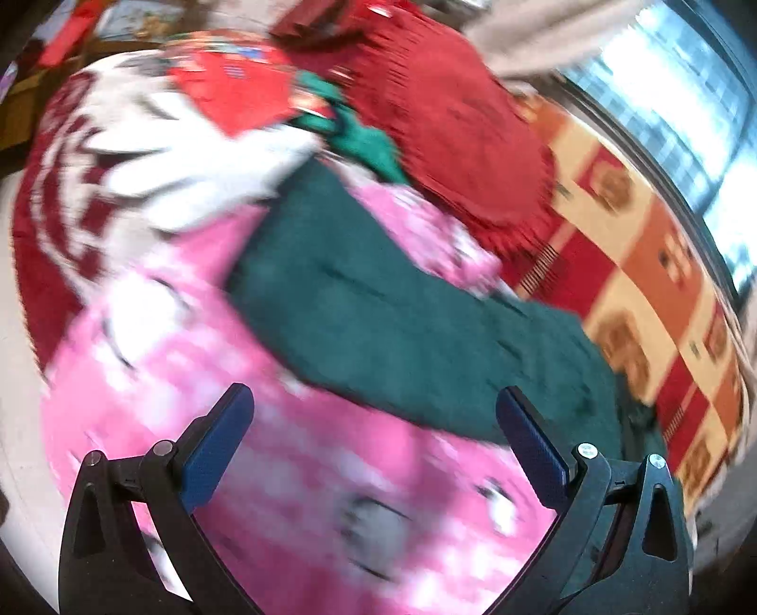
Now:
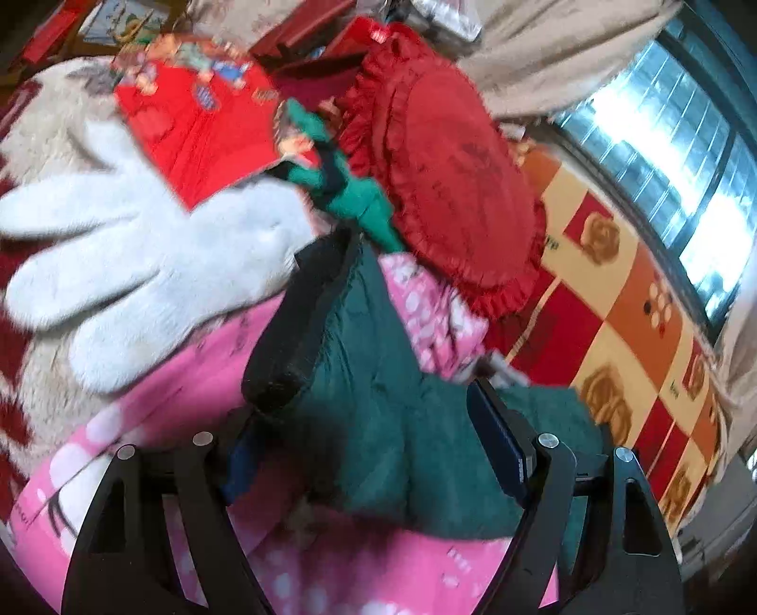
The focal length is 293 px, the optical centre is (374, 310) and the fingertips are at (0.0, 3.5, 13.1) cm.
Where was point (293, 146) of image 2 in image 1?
[307, 103]
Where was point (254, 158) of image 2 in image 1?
[274, 109]
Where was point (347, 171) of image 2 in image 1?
[355, 121]
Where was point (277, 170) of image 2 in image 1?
[297, 120]
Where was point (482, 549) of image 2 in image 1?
[474, 448]
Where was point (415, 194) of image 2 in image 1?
[417, 139]
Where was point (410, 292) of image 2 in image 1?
[413, 217]
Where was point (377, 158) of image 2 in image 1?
[382, 111]
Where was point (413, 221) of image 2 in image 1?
[416, 161]
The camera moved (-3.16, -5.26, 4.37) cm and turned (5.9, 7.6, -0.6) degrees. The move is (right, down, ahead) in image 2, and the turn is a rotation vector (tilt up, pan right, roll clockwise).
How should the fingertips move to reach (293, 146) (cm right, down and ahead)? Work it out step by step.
Same point in image 1: (307, 103)
Lens distortion: too large to triangulate
Depth ~ 17.8 cm
Right of the camera ~ -5.8 cm
Down from the camera ~ -11.6 cm
Offset = (right, down, depth) - fingertips = (-5.8, -11.6, 17.8) - (0.0, 3.5, 13.1) = (-5.8, -15.1, 4.7) cm
Between the fingers? no
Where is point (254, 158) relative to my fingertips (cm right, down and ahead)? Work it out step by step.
Same point in image 1: (274, 109)
Lens distortion: too large to triangulate
Depth ~ 14.4 cm
Right of the camera ~ -7.0 cm
Down from the camera ~ -8.9 cm
Offset = (right, down, depth) - fingertips = (-7.0, -8.9, 14.4) - (0.0, 3.5, 13.1) = (-7.0, -12.4, 1.3) cm
Between the fingers? no
